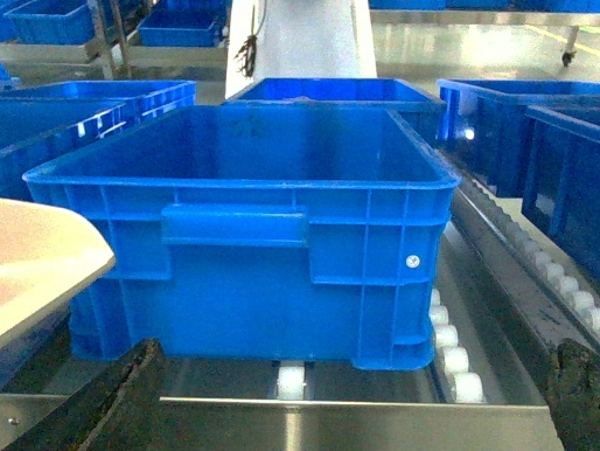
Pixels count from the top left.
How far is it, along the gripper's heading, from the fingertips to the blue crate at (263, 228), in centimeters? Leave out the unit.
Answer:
21
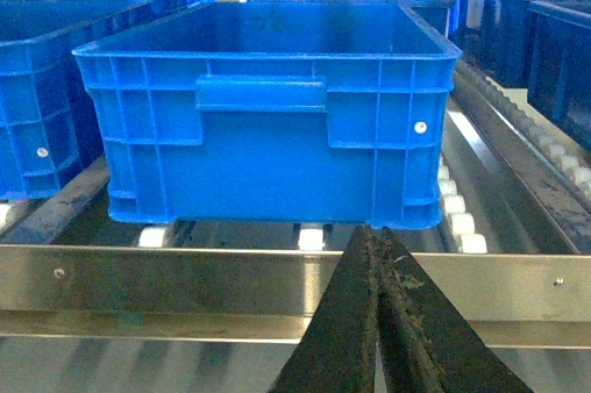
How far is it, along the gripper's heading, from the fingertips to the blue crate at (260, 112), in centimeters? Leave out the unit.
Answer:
27
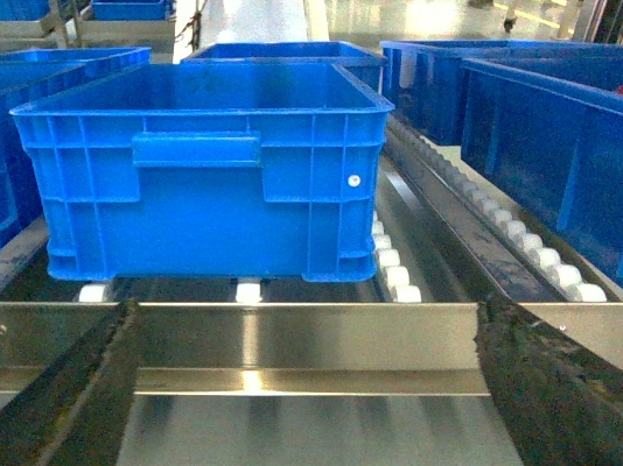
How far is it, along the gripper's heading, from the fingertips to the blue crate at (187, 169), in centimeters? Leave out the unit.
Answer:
28
